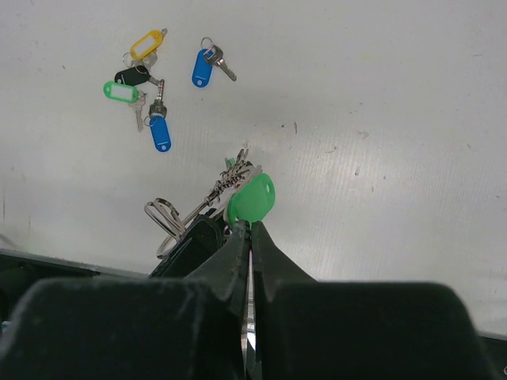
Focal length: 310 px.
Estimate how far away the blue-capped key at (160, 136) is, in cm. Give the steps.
Physical size ≈ 4.8 cm
Opposite edges: (156, 116), (164, 151)
Size in the image = √((164 - 156)² + (151 - 116)²) = 36 px
Distance = focal length × physical size / size in the image = 310 × 4.8 / 36 = 41.3 cm
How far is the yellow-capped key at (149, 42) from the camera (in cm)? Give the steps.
Physical size ≈ 5.8 cm
Opposite edges: (132, 56), (166, 29)
Size in the image = √((166 - 132)² + (56 - 29)²) = 43 px
Distance = focal length × physical size / size in the image = 310 × 5.8 / 43 = 41.8 cm
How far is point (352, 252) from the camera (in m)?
0.412
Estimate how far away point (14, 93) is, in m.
0.423
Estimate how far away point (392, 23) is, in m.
0.368
